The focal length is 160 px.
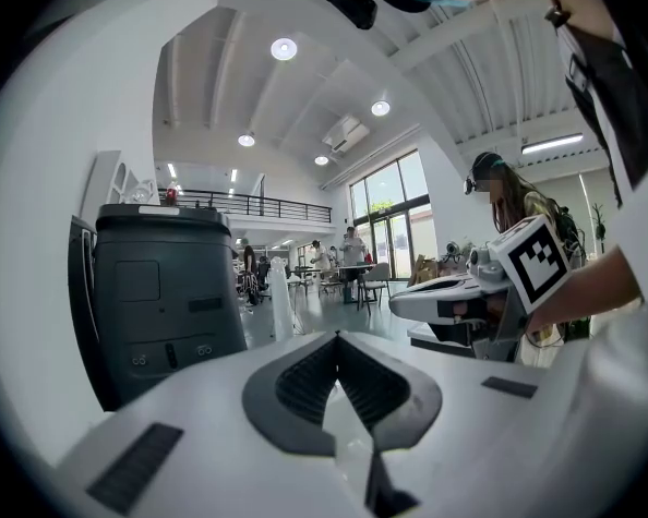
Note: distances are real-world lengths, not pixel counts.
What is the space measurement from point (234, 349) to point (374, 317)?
79.81 inches

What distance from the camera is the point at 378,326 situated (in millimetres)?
1911

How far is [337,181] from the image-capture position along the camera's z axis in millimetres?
6211

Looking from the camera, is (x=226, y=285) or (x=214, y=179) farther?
(x=214, y=179)

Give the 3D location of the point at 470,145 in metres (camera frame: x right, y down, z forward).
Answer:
(2.328, -1.808, 1.714)

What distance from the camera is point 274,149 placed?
5.109 meters

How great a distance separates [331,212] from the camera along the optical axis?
6.785m

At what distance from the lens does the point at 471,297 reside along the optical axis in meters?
0.118

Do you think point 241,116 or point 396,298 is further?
point 241,116

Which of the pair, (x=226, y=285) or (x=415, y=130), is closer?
(x=226, y=285)

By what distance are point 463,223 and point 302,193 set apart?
5.396 metres

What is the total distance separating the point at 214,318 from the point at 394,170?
5995 mm

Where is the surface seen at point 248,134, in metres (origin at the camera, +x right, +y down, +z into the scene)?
(-2.290, -3.635, 3.918)

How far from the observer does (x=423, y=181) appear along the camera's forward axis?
407.2 cm

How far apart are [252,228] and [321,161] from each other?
11.078 ft

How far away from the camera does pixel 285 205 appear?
5706mm

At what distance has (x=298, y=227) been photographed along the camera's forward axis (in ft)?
19.532

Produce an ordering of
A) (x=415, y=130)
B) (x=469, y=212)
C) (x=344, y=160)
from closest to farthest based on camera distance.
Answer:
(x=469, y=212) < (x=415, y=130) < (x=344, y=160)

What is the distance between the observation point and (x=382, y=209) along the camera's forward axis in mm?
5334

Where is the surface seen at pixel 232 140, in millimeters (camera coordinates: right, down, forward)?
(-3017, -3818, 4266)

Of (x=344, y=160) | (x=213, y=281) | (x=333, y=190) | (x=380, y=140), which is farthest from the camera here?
(x=333, y=190)

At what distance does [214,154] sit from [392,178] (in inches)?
230.61

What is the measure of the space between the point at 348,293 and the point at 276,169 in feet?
16.360
